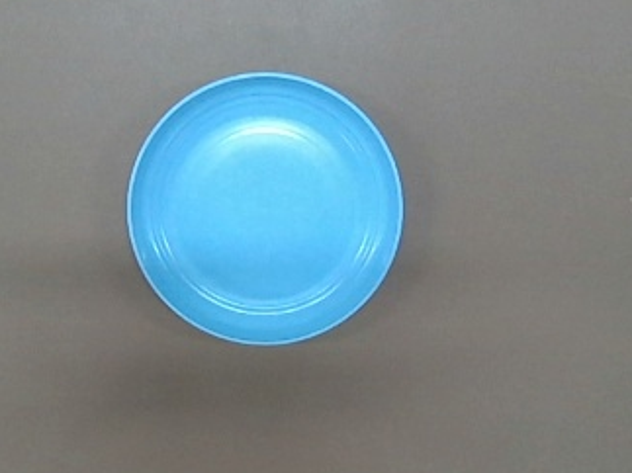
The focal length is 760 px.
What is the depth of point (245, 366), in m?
0.594
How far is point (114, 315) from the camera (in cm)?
58.4
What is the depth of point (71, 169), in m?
0.559
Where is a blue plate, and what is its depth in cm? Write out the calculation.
Pixel: (267, 192)
Endpoints: (128, 209), (402, 209)
Size in pixels = 402 - 128 = 274 px
Physical size ≈ 19.7 cm
Depth = focal length · physical size / size in pixels = 760 · 19.7 / 274 = 54.6 cm
